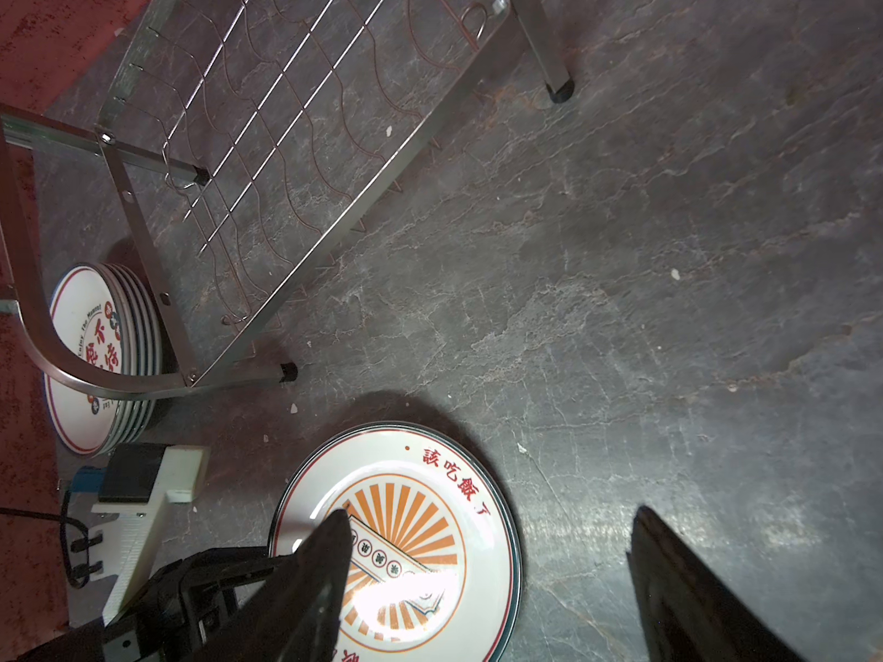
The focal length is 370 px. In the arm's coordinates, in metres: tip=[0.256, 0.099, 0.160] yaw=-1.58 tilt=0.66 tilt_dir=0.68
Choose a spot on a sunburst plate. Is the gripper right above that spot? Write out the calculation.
Sunburst plate: at (421, 516)
Going straight down, the gripper lands at: (594, 419)
Offset right in the image ≈ -0.124 m
Offset up in the image ≈ -0.079 m
Image right, in the arm's axes = (cos(yaw), sin(yaw)) = (cos(-1.58), sin(-1.58)) = (-0.009, -1.000)
Image up, in the arm's axes = (-sin(yaw), cos(yaw)) = (1.000, -0.009)
Move = offset right · image right + offset up · image up = -0.124 · (-0.009, -1.000) + (-0.079) · (1.000, -0.009) = (-0.078, 0.125) m
Target = tip + move = (0.256, 0.099) + (-0.078, 0.125) = (0.178, 0.224) m
Distance to move = √((-0.078)² + 0.125²) = 0.147 m
Lined up (within 0.02 m)? 0.147 ≥ 0.02, so no
